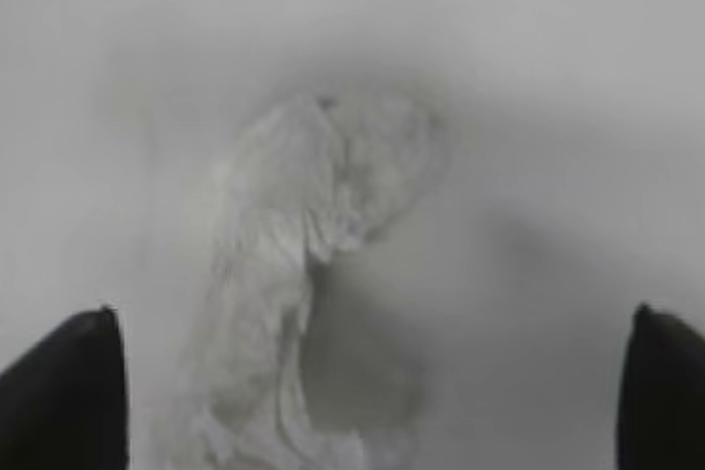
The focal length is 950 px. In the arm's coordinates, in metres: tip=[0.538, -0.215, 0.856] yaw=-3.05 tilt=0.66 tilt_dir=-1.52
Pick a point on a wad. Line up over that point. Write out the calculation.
Wad: pixel (298, 323)
Spot straight below the gripper: (345, 397)
Gap right in the picture ≈ -0.011 m
Gap up in the picture ≈ 0.017 m
Picture right, in the arm's axes = (cos(yaw), sin(yaw)) = (cos(-3.05), sin(-3.05)) = (-0.996, -0.091)
Picture up, in the arm's axes = (-sin(yaw), cos(yaw)) = (0.091, -0.996)
Move = gap right × picture right + gap up × picture up = -0.011 × (-0.996, -0.091) + 0.017 × (0.091, -0.996) = (0.013, -0.016) m
Goal = tip + move = (0.538, -0.215) + (0.013, -0.016) = (0.551, -0.231) m
Length of the move = √(0.013² + (-0.016)²) = 0.021 m
Already lined up (within 0.02 m)? 0.021 ≥ 0.02, so no
